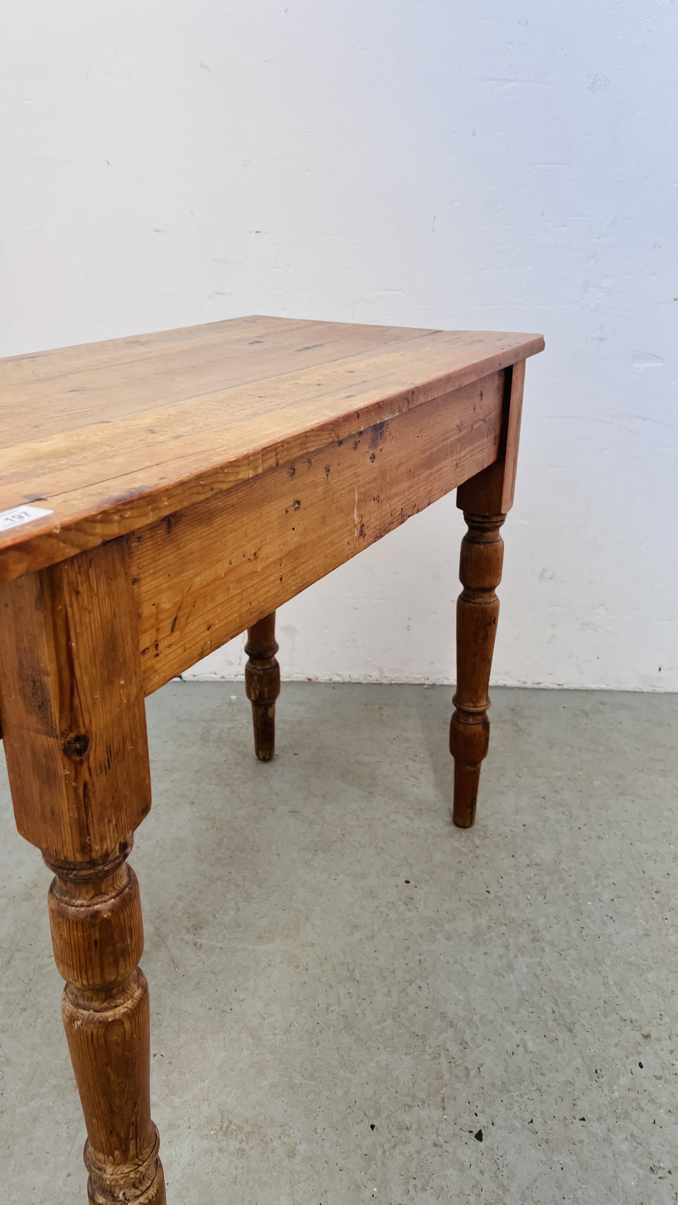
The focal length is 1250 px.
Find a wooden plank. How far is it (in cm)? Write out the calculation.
Location: (298, 524)
Opposite edges: (139, 622), (501, 398)
Size in the image = √((501 - 139)² + (622 - 398)²) = 426 px
Actual size ≈ 43.2 cm
Depth = focal length × actual size / size in the image = 1250 × 43.2 / 426 = 126.8 cm
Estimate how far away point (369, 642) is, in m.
2.62
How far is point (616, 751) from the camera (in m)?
2.33
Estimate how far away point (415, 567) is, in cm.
255.9
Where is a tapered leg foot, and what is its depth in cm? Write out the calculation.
Location: (474, 658)
Opposite edges: (462, 827), (484, 516)
Size in the image = √((484 - 462)² + (827 - 516)²) = 312 px
Actual size ≈ 48.4 cm
Depth = focal length × actual size / size in the image = 1250 × 48.4 / 312 = 193.9 cm
